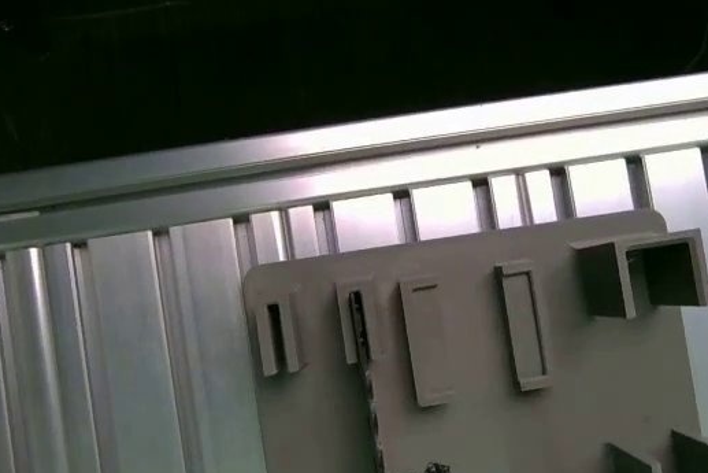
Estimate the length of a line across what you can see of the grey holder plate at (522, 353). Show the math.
True size: about 20.7 cm
Opposite edges: (267, 459), (693, 397)
Apparent size = sqrt((693 - 267)^2 + (459 - 397)^2) = 430 px
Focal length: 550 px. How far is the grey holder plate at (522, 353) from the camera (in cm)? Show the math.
Depth = focal length * true size / apparent size = 550 * 20.7 / 430 = 26.5 cm
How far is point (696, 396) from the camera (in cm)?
26.6
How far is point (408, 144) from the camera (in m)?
0.27
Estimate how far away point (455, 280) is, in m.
0.26
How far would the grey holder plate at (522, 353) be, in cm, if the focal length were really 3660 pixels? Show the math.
Depth = focal length * true size / apparent size = 3660 * 20.7 / 430 = 176.2 cm
